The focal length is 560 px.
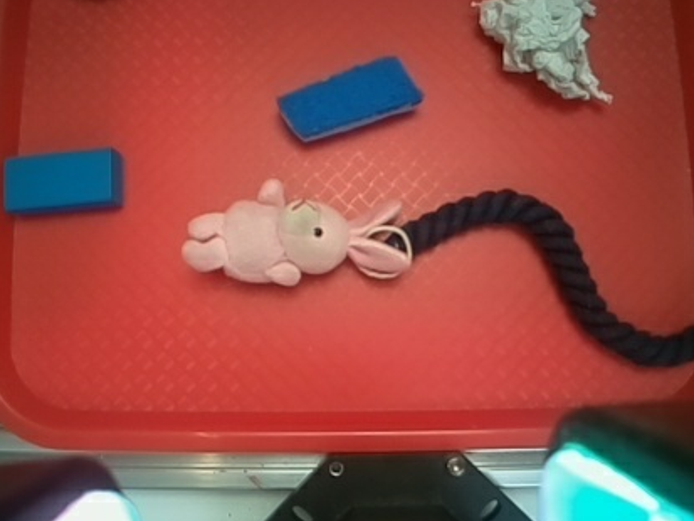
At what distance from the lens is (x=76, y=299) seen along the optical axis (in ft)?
0.937

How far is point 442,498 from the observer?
0.247m

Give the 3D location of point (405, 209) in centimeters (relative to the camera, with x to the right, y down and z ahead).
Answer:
(3.1, -2.7, 29.3)

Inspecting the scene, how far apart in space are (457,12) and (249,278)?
0.187 m

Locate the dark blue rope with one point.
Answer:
(577, 278)

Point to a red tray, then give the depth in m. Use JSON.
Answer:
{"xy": [343, 387], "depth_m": 0.280}

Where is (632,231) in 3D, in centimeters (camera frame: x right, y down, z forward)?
(15.5, -1.6, 29.7)

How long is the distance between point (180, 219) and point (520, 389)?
0.197 meters

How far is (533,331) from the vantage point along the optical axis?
0.286m

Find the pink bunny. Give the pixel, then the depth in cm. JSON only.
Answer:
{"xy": [276, 239], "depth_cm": 26.1}

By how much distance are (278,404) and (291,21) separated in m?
0.207

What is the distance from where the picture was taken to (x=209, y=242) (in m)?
0.263

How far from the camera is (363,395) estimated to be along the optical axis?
0.918 ft

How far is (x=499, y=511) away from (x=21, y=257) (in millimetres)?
273

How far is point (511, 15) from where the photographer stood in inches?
11.56

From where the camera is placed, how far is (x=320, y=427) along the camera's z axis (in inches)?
10.53

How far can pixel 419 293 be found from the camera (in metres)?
0.287
